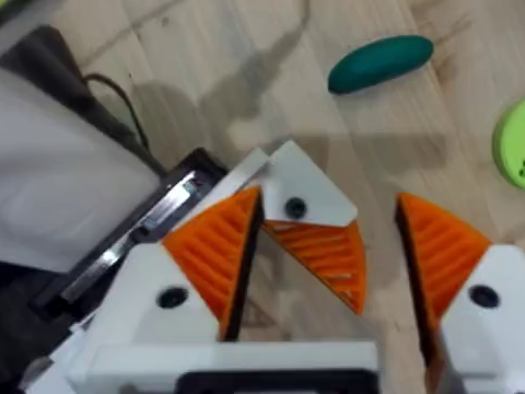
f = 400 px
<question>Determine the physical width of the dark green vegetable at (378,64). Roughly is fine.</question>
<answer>Approx. 3 cm</answer>
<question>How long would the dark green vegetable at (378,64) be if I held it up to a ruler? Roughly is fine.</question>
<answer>Approx. 9 cm</answer>
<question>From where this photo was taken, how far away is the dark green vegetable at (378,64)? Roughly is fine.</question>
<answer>Approx. 32 cm</answer>
